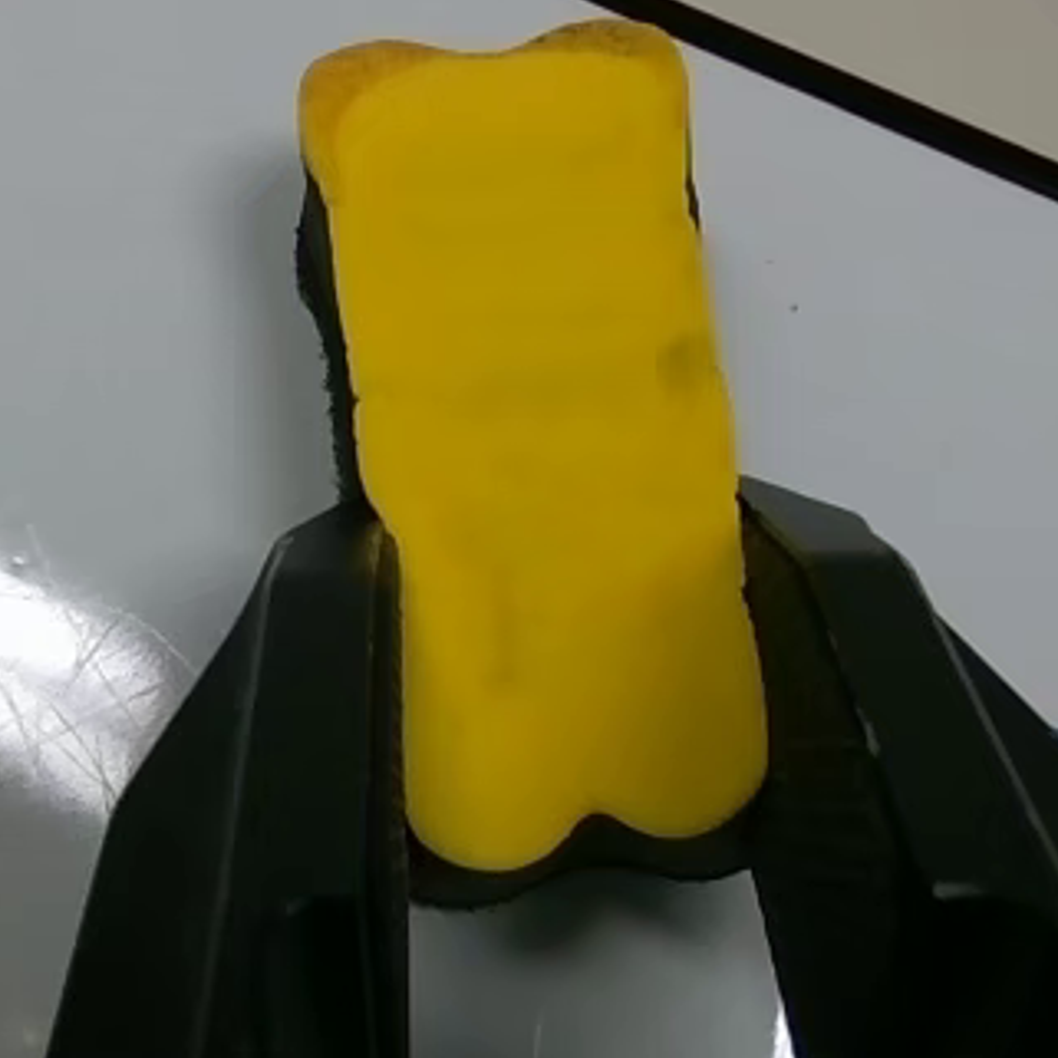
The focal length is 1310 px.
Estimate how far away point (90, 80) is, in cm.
12.9
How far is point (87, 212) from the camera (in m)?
0.123
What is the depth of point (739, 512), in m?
0.095
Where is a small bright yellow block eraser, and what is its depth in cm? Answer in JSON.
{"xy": [545, 403], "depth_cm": 9.5}
